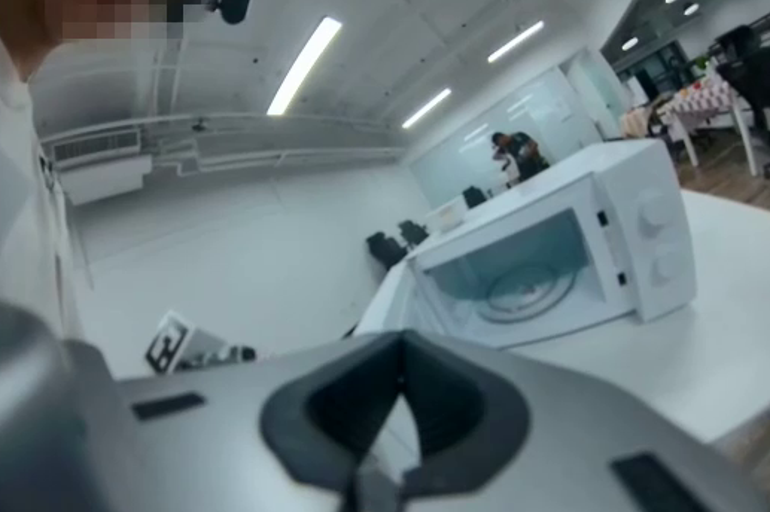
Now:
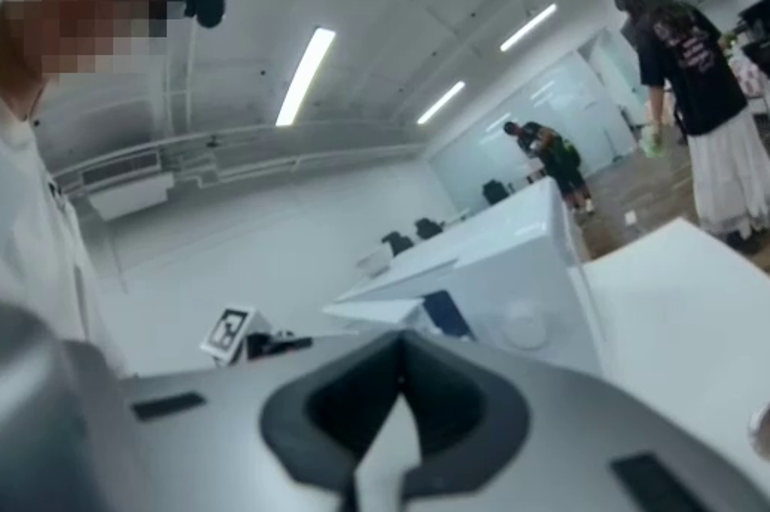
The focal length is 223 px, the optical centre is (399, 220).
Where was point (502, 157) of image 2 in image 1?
[481, 165]
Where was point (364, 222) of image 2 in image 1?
[343, 223]
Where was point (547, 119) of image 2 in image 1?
[527, 130]
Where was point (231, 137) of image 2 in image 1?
[217, 123]
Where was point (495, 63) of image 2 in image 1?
[480, 74]
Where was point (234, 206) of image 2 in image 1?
[212, 198]
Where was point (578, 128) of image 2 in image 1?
[554, 139]
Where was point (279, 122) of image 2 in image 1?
[270, 111]
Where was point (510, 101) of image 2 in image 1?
[490, 112]
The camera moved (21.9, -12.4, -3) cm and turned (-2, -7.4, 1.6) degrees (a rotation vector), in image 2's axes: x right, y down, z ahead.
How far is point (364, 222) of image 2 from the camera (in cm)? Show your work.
Match in image 1: (343, 223)
Lens distortion: small
Without the rotation = (343, 223) rotated by (2, 7.4, -1.6) degrees = (373, 216)
Disparity in x = 373 - 364 = 9 px, too small to triangulate
Depth ≈ 419.0 cm
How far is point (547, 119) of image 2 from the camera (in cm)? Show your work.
Match in image 1: (527, 130)
Lens distortion: too large to triangulate
Depth ≈ 407.7 cm
